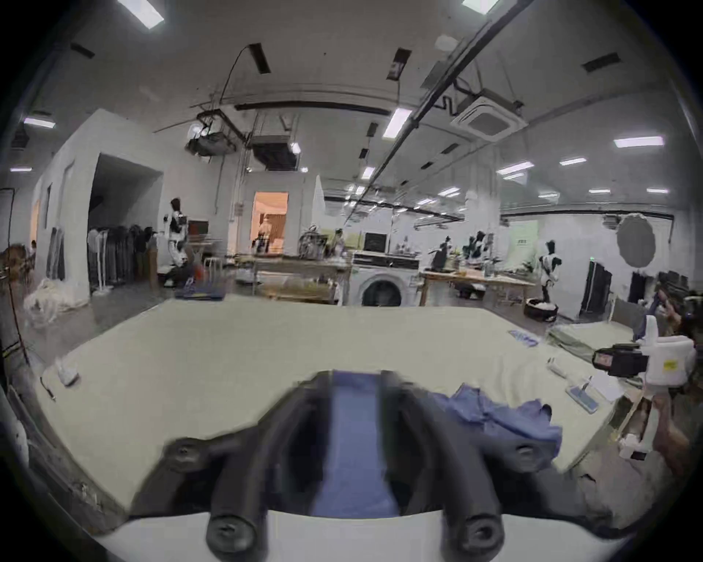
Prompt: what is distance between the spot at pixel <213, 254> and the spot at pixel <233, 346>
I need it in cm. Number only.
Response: 592.3

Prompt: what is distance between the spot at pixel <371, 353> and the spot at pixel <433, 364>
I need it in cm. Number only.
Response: 21.7

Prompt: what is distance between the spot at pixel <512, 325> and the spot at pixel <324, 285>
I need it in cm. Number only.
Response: 182.3

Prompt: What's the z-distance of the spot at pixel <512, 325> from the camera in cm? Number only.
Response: 102.6

